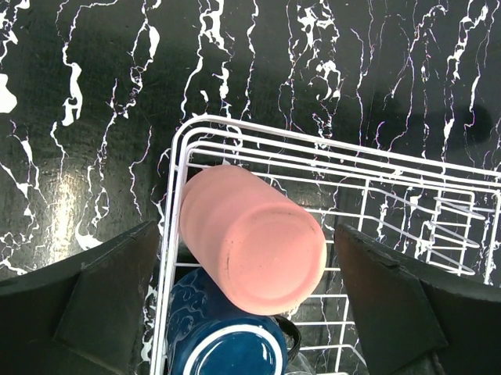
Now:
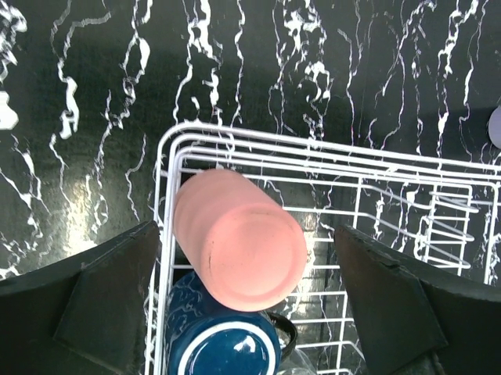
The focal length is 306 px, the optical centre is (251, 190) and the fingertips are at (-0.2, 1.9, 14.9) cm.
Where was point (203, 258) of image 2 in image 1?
[220, 259]
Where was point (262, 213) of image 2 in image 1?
[284, 213]
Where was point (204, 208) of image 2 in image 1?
[220, 206]
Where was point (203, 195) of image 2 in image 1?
[215, 192]
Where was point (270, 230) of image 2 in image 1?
[290, 231]
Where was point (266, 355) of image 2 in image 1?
[273, 359]
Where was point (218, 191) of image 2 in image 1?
[231, 188]
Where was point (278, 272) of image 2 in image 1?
[296, 275]
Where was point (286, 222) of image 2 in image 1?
[307, 223]
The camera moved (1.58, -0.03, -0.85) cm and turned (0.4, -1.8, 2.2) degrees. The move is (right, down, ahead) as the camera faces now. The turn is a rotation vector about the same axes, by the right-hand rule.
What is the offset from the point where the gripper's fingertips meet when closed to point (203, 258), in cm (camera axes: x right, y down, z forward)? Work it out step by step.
Same point in image 1: (220, 259)
Lens distortion: small
Without the rotation = (220, 259) rotated by (-0.4, 1.8, -2.2) degrees = (232, 262)
Disparity in x = 232 − 203 = 29 px
Pixels from centre = 232 − 251 = -19 px
Depth = (focal length × move right − pixels from centre × move ahead) / disparity = (306 × 1.58 − (-19) × (-0.85)) / 29 = (483.48 − 16.15) / 29 = 467.33 / 29 = 16.1 cm
Right of the camera = (x − centre x) × depth / focal length = (203 − 251) × 16.1 / 306 = -2.5 cm
Down from the camera = (y − centre y) × depth / focal length = (258 − 190) × 16.1 / 306 = 3.6 cm
Offset = (right, down, depth) − fingertips = (-2.5, 3.6, 16.1) − (-0.2, 1.9, 14.9) = (-2.3, 1.7, 1.2) cm
If I closed now, would that point be between the fingertips? no
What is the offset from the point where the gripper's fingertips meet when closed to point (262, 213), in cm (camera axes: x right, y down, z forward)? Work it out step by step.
Same point in image 1: (284, 213)
Lens distortion: small
Without the rotation = (284, 213) rotated by (-0.4, 1.8, -2.2) degrees = (295, 214)
Disparity in x = 295 − 262 = 33 px
Pixels from centre = 295 − 251 = 44 px
Depth = (focal length × move right − pixels from centre × move ahead) / disparity = (306 × 1.58 − 44 × (-0.85)) / 33 = (483.48 − (-37.4)) / 33 = 520.88 / 33 = 15.8 cm
Right of the camera = (x − centre x) × depth / focal length = (262 − 251) × 15.8 / 306 = 0.6 cm
Down from the camera = (y − centre y) × depth / focal length = (213 − 190) × 15.8 / 306 = 1.2 cm
Offset = (right, down, depth) − fingertips = (0.6, 1.2, 15.8) − (-0.2, 1.9, 14.9) = (0.8, -0.7, 0.9) cm
If I closed now, would that point be between the fingertips? maybe
